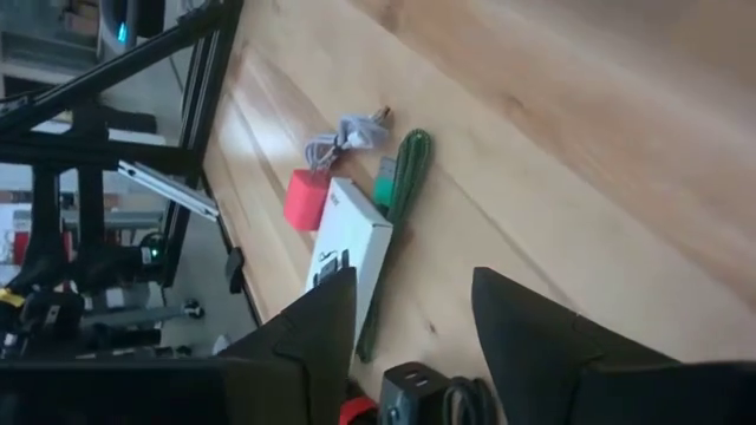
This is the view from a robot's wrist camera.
[request] In the left-right direction, how far is the white box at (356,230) from the fingers? Give it in m.
[reply] Approximately 0.025 m to the left.
[request] remaining gripper advance to the white box? Give it in m.
[reply] 0.124 m ahead.
